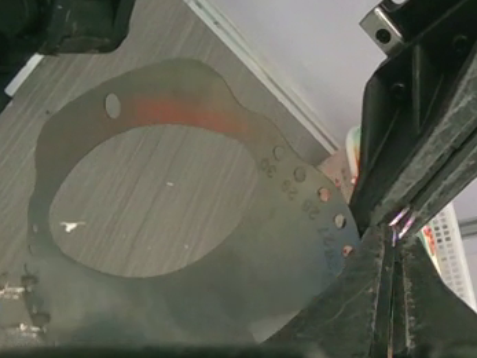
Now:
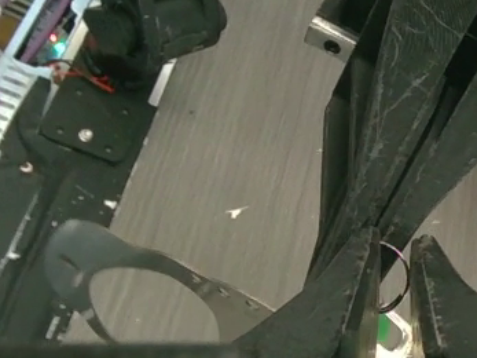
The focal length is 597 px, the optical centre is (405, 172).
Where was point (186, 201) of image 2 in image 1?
[20, 202]
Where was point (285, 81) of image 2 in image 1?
[150, 108]
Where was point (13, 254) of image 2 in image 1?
out of view
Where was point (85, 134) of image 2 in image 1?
out of view
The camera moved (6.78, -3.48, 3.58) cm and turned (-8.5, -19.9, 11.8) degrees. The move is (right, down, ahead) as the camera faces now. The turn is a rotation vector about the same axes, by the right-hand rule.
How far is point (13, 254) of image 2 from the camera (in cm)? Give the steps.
Match in image 1: out of view, so can't triangulate
Depth by eye: about 45.7 cm
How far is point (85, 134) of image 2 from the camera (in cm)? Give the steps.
Match in image 1: out of view, so can't triangulate
Depth by eye: about 50.5 cm
